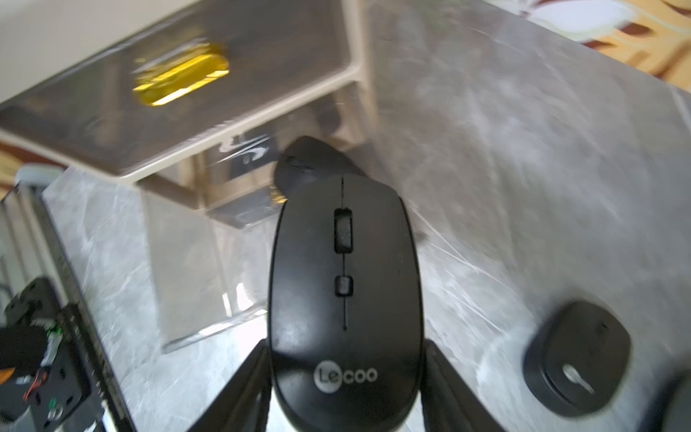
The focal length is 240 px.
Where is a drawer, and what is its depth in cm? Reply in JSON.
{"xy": [85, 114], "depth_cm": 13.0}
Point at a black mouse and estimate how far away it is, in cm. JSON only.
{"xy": [346, 333], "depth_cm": 8.0}
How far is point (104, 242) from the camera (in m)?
0.37
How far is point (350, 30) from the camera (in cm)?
14.2
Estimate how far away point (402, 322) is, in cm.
8.3
